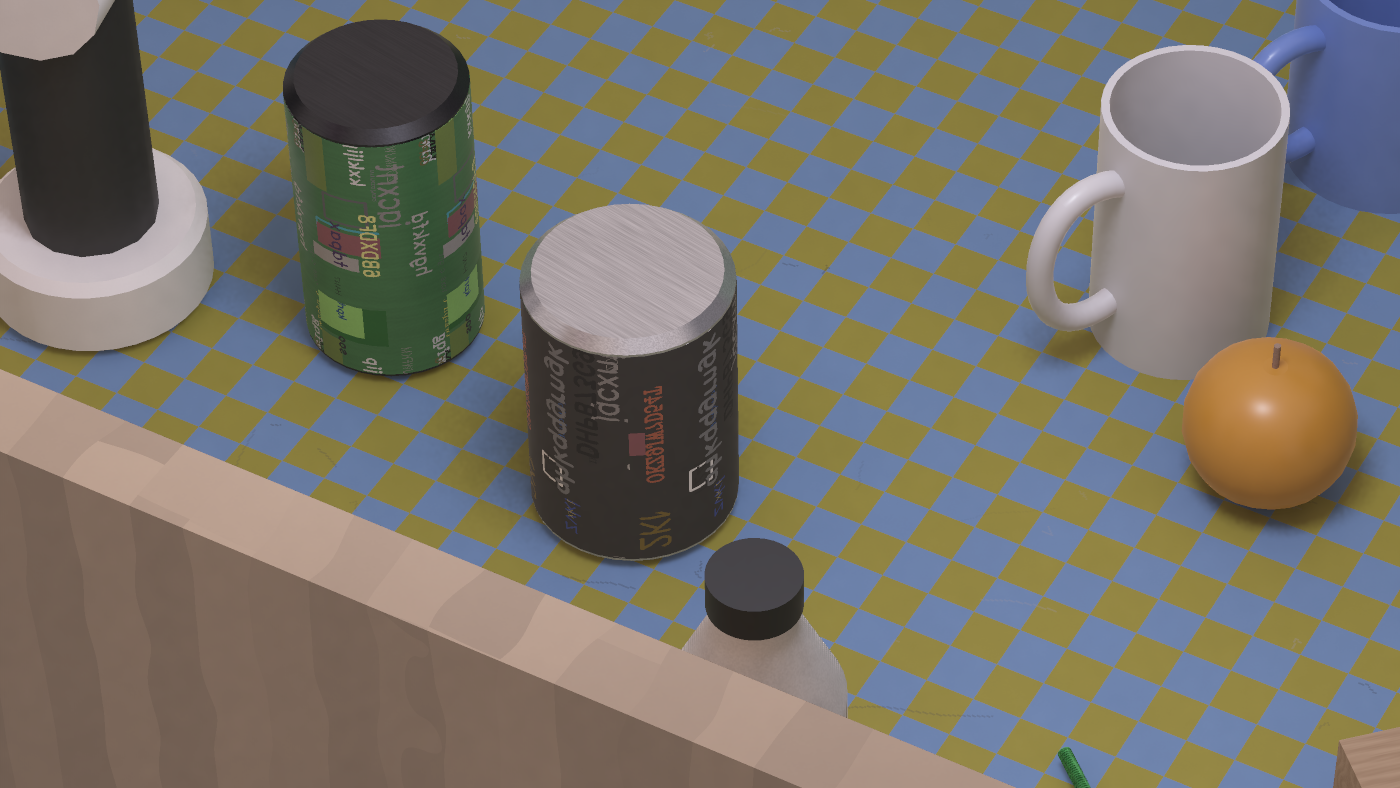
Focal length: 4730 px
point (242, 759) distance from lens (metres)	1.0
the mug near (1175, 212) camera distance (metres)	1.7
camera range to the can near (631, 380) (metres)	1.6
the mug near (1175, 212) distance from the can near (631, 380) (metres)	0.2
